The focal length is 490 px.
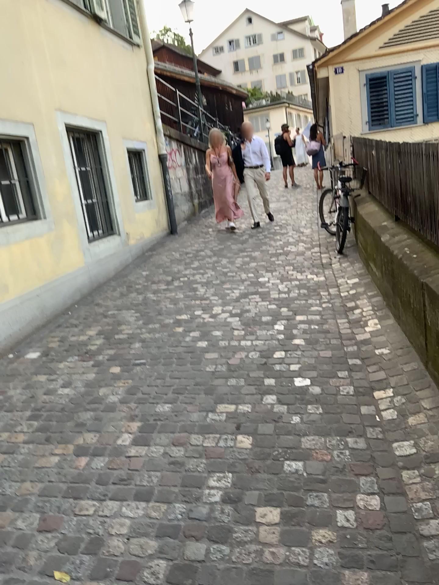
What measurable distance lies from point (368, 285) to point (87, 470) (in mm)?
3092

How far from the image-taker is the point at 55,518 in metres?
2.08

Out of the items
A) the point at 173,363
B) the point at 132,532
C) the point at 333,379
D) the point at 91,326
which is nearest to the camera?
the point at 132,532

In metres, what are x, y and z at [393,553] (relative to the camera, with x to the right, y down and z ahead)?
(0.62, 0.94, 1.76)

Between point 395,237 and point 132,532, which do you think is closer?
point 132,532

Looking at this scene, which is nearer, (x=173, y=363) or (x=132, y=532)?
(x=132, y=532)

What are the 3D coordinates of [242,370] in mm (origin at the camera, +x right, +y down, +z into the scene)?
(146, 526, 3234)

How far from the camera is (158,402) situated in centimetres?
293

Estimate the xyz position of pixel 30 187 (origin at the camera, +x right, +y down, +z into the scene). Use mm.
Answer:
(-1885, -1023, 4832)

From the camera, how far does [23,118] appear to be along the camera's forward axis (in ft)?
16.0

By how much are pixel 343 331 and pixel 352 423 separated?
3.90 feet

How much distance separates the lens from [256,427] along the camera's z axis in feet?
8.49

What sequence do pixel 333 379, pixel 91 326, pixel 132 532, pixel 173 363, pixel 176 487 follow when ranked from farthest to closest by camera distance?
pixel 91 326 > pixel 173 363 > pixel 333 379 > pixel 176 487 > pixel 132 532

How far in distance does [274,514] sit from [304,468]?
0.31 meters

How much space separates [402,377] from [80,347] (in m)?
2.40

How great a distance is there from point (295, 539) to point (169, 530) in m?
0.50

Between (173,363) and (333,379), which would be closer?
(333,379)

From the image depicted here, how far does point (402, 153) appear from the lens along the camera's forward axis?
3.34 meters

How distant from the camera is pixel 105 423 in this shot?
276 cm

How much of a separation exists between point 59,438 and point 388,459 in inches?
66.7

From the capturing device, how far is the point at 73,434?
8.79ft

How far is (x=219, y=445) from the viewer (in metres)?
2.47

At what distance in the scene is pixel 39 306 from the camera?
4410mm
